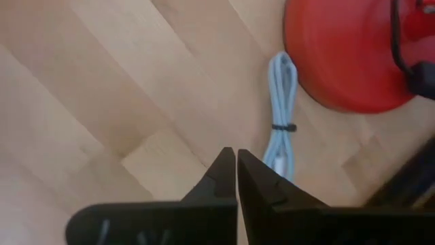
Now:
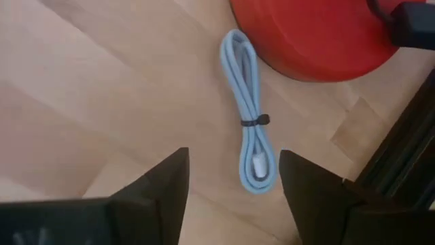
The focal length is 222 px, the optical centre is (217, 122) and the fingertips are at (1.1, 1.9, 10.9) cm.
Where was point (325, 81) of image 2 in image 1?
[347, 110]
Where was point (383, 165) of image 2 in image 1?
[384, 202]
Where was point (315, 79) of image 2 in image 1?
[339, 107]
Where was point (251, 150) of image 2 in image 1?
[276, 151]
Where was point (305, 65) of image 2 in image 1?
[334, 93]
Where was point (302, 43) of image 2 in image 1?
[336, 73]
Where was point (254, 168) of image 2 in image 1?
[274, 168]
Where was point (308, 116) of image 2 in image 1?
[326, 140]
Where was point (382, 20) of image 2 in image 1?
[403, 70]
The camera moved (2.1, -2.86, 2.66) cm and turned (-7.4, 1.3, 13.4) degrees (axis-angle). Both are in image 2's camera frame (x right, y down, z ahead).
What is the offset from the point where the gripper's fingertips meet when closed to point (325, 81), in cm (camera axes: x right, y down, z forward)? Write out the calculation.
Same point in image 1: (347, 110)
Lens distortion: small
Without the rotation = (347, 110) rotated by (7.4, -1.3, -13.4) degrees = (334, 52)
Parallax in y = 52 - 81 = -29 px
Pixels from centre = 52 - 122 = -70 px
Depth = (focal length · move down - pixels from centre · move ahead) / parallax = (222 · (-2.86) - (-70) · 2.66) / (-29) = (-634.92 - (-186.2)) / (-29) = -448.72 / (-29) = 15.5 cm
Right of the camera = (x - centre x) · depth / focal length = (325 - 217) · 15.5 / 222 = 7.5 cm
Down from the camera = (y - centre y) · depth / focal length = (81 - 122) · 15.5 / 222 = -2.9 cm
From the fingertips = (right, down, depth) - fingertips = (7.5, -2.9, 15.5) - (1.1, 1.9, 10.9) = (6.4, -4.8, 4.6) cm
Between the fingers? no
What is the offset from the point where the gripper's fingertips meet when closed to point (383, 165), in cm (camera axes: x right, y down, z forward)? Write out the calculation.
Same point in image 1: (384, 202)
Lens distortion: small
Without the rotation = (384, 202) rotated by (7.4, -1.3, -13.4) degrees = (382, 132)
Parallax in y = 132 - 165 = -33 px
Pixels from centre = 132 - 122 = 10 px
Depth = (focal length · move down - pixels from centre · move ahead) / parallax = (222 · (-2.86) - 10 · 2.66) / (-33) = (-634.92 - 26.6) / (-33) = -661.52 / (-33) = 20.0 cm
Right of the camera ≈ 15.1 cm
Down from the camera ≈ 4.0 cm
From the fingertips = (right, down, depth) - fingertips = (15.1, 4.0, 20.0) - (1.1, 1.9, 10.9) = (14.0, 2.1, 9.1) cm
Between the fingers? no
